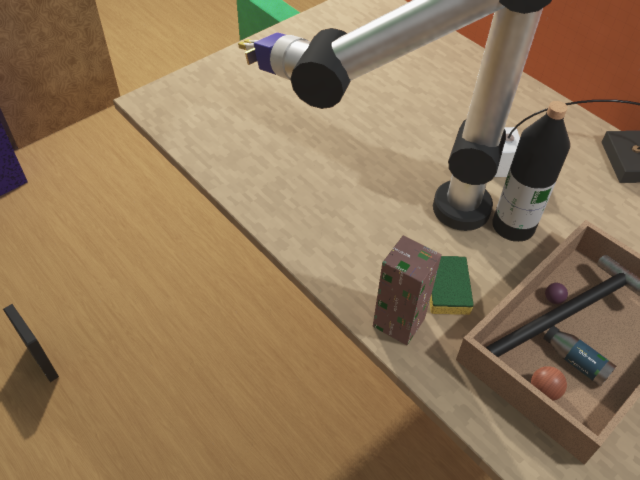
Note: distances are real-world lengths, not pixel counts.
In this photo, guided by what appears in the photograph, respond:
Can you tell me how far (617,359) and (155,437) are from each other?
4.600 feet

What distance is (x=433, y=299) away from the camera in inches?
48.43

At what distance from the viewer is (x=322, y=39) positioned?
43.27 inches

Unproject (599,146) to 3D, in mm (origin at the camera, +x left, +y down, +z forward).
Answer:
(-638, -213, 1543)

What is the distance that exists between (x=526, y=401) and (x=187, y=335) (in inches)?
56.29

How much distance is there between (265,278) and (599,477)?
1542mm

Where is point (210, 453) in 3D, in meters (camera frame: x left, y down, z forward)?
(0.330, 0.643, 2.035)

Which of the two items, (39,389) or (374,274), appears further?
(39,389)

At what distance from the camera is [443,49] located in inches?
69.51

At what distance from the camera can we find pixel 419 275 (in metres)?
1.062

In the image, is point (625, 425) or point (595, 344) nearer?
point (625, 425)

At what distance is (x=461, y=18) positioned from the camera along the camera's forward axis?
39.99 inches

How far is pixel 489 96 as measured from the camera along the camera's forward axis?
1141 mm

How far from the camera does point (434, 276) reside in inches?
44.31

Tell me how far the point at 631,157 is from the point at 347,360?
3.710ft

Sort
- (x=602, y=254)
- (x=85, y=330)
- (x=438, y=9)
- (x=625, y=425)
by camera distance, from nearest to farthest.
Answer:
1. (x=438, y=9)
2. (x=625, y=425)
3. (x=602, y=254)
4. (x=85, y=330)

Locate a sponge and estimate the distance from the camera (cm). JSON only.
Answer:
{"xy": [452, 287], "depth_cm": 124.8}

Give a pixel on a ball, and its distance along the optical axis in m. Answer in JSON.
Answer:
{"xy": [556, 293], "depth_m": 1.237}

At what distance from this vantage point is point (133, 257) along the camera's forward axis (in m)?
2.495
